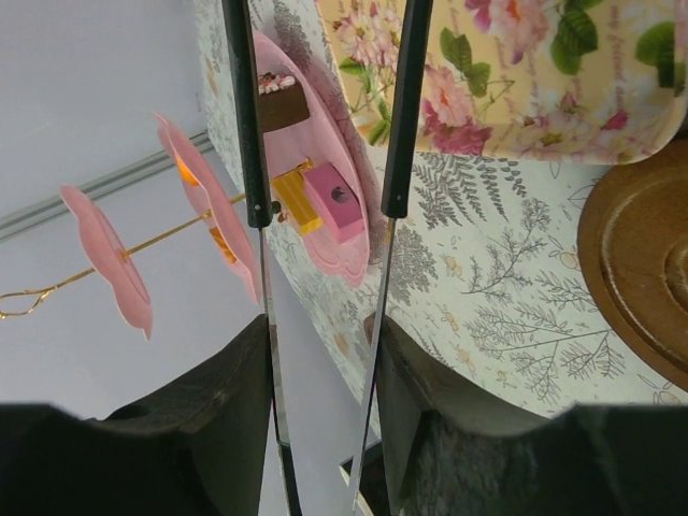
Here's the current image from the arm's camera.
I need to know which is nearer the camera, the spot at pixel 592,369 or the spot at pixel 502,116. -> the spot at pixel 502,116
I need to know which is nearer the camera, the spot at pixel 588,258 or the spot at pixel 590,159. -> the spot at pixel 590,159
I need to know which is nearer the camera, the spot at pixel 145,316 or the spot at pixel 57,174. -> the spot at pixel 145,316
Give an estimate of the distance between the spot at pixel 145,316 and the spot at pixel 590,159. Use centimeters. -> around 34.7cm
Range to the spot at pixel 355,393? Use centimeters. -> around 84.7cm
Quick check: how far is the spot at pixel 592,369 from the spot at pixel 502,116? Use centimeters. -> around 14.4cm
